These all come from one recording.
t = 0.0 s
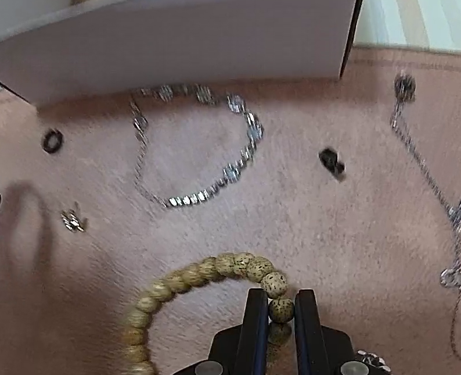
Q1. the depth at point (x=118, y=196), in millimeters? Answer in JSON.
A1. {"value_mm": 173}

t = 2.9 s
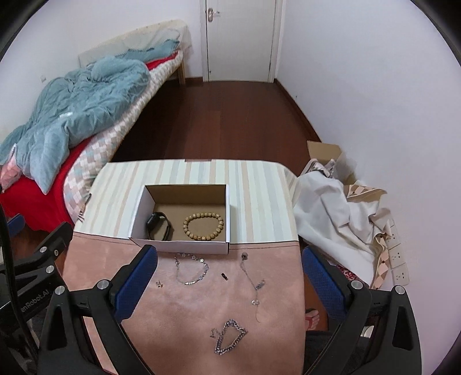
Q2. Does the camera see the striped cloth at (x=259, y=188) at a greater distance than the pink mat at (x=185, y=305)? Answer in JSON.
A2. {"value": true}

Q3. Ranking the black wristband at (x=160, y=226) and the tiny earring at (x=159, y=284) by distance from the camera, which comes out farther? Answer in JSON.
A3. {"value": "black wristband"}

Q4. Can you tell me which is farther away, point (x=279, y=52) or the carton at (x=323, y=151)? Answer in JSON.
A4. {"value": "point (x=279, y=52)"}

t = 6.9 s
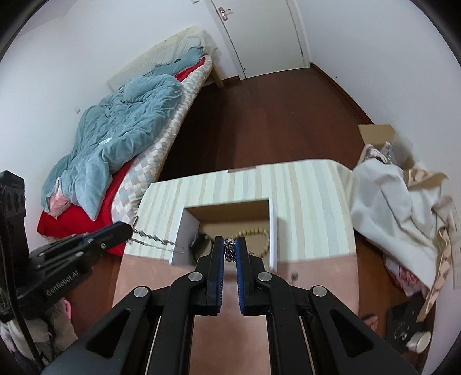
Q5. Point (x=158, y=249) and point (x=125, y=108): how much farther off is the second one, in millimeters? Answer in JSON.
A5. {"value_mm": 696}

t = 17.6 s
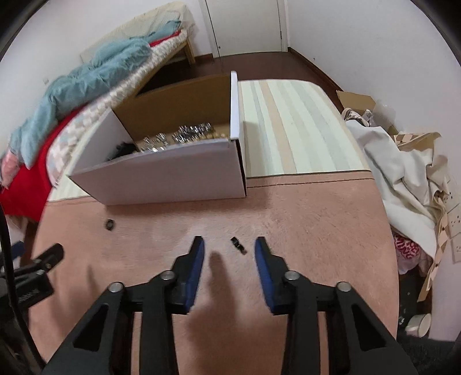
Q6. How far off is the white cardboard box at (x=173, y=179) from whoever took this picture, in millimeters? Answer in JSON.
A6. {"value_mm": 139}

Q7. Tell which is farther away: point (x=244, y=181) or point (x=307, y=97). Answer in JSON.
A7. {"value": "point (x=307, y=97)"}

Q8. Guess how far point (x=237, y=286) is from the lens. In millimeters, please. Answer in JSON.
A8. {"value_mm": 126}

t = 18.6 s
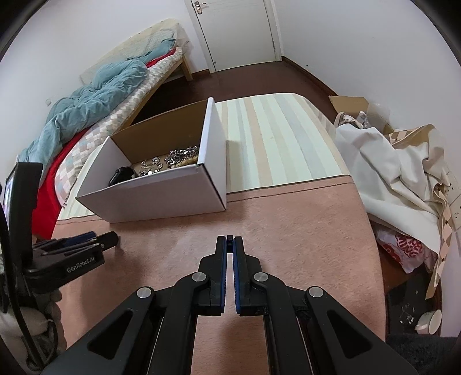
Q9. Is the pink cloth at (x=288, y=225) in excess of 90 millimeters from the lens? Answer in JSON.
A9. {"value": true}

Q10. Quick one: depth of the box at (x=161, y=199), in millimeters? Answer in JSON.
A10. {"value_mm": 165}

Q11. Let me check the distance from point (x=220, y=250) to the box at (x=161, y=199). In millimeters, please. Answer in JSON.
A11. {"value_mm": 94}

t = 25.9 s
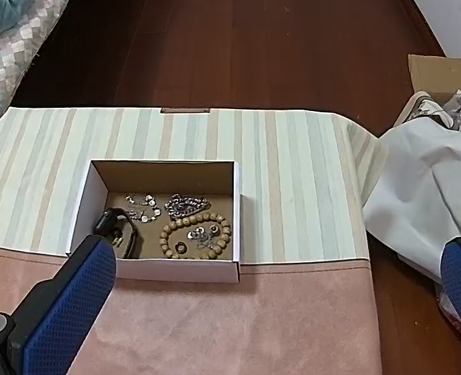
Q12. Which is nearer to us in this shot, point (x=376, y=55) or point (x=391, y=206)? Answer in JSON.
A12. {"value": "point (x=391, y=206)"}

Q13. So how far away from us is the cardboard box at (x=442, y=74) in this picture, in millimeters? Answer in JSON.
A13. {"value_mm": 909}

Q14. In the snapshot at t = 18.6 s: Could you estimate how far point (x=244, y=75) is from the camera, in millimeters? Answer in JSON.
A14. {"value_mm": 1574}

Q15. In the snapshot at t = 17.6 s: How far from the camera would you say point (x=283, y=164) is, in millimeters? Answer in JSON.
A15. {"value_mm": 176}

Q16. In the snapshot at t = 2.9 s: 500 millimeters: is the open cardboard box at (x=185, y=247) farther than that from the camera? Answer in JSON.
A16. {"value": false}

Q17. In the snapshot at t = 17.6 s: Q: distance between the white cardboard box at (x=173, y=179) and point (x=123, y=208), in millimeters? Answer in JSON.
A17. {"value_mm": 95}

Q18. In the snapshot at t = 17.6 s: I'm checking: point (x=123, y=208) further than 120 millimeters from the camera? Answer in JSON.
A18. {"value": true}

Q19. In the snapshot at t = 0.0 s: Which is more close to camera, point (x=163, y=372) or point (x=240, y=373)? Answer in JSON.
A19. {"value": "point (x=240, y=373)"}

